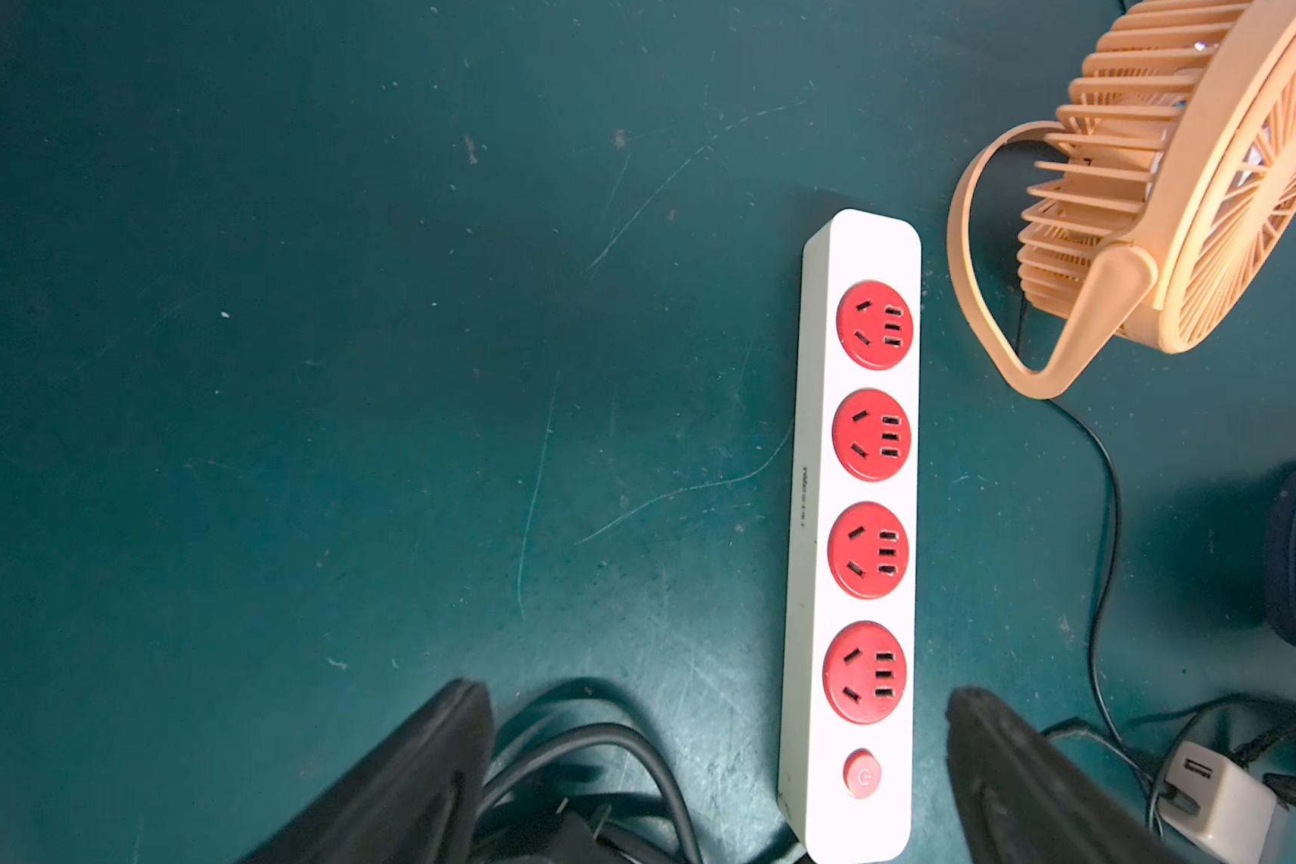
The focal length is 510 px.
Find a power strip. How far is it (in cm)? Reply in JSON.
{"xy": [864, 536], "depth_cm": 20.4}
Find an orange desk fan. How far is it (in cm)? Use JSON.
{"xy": [1181, 180], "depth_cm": 17.0}
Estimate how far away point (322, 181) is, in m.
0.195
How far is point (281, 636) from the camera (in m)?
0.178
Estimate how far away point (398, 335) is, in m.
0.197
